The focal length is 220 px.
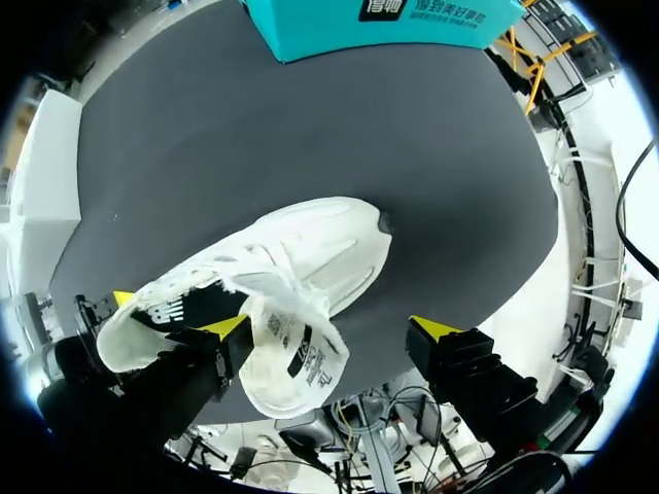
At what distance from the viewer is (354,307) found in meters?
0.22

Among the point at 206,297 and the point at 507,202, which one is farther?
the point at 507,202

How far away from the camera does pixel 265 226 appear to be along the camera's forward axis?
0.14 metres

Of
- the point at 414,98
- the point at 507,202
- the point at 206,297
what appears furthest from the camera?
the point at 507,202

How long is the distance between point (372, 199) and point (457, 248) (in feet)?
0.39

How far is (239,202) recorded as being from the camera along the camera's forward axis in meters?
0.20

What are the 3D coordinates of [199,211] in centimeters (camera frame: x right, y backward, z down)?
(-14.0, -20.0, -3.3)

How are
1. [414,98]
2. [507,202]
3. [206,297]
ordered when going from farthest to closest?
1. [507,202]
2. [414,98]
3. [206,297]

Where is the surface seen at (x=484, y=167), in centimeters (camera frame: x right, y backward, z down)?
(20.1, -22.2, -9.9)

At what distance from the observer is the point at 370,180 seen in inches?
8.32

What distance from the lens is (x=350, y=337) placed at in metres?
0.22

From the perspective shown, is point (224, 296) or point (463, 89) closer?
point (224, 296)

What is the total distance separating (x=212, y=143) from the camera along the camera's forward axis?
7.67 inches

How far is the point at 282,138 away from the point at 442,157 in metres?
0.18

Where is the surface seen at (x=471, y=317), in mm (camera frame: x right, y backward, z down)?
(189, -238, 101)

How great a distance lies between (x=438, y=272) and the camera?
22.6 cm

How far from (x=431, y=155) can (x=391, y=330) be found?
0.20 meters

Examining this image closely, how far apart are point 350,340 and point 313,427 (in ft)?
2.78

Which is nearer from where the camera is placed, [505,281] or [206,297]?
[206,297]

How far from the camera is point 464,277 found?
0.23 metres

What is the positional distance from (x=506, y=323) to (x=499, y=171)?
146.7cm

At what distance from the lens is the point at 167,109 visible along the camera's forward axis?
0.18 meters

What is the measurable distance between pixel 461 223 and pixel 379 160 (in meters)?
0.12
